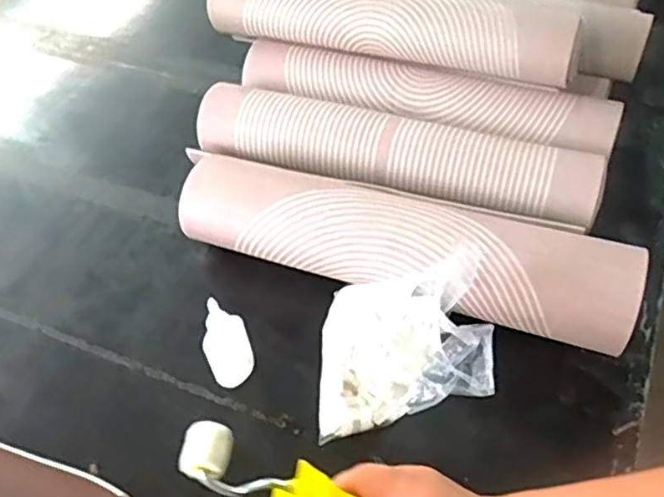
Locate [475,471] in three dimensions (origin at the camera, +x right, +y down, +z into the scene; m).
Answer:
(0.129, 0.201, 0.549)

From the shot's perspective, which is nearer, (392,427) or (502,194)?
(392,427)

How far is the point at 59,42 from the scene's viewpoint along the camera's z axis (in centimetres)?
112.1

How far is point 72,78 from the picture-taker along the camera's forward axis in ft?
3.397

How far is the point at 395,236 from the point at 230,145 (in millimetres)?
282

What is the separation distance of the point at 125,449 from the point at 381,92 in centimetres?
52.4

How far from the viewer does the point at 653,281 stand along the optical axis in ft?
2.164

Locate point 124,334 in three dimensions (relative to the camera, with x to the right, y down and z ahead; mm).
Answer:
(-229, 96, 695)

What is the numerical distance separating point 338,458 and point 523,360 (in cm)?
20.5

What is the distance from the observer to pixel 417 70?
2.661 feet

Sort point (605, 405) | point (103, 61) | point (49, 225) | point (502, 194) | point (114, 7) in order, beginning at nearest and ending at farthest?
point (605, 405), point (502, 194), point (49, 225), point (103, 61), point (114, 7)

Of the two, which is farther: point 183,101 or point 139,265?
point 183,101

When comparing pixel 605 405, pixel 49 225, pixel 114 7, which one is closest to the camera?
pixel 605 405

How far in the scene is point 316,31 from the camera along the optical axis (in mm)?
841

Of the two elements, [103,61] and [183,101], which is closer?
[183,101]

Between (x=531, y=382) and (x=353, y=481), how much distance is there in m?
0.248

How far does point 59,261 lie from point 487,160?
52.0 centimetres

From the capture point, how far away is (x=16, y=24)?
1.190 m

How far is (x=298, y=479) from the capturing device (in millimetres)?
409

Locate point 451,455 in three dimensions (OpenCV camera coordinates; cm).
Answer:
(10.9, 18.9, 55.7)

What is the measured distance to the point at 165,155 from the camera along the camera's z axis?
862mm

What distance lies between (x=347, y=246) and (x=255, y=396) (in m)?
0.179

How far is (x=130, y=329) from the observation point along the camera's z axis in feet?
2.290
